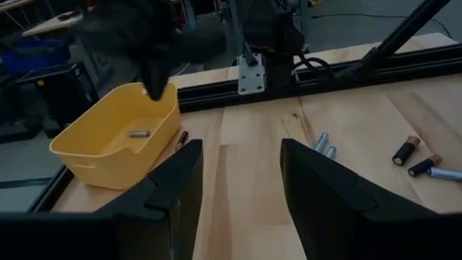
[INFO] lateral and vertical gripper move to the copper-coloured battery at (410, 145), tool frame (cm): 23.5 to the right, then 11.7 down
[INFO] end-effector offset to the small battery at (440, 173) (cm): 24.2 to the right, then 12.9 down, then 17.7 forward
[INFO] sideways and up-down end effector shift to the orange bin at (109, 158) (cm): 14.7 to the left, then 14.3 down
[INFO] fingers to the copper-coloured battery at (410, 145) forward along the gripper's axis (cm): 22.2
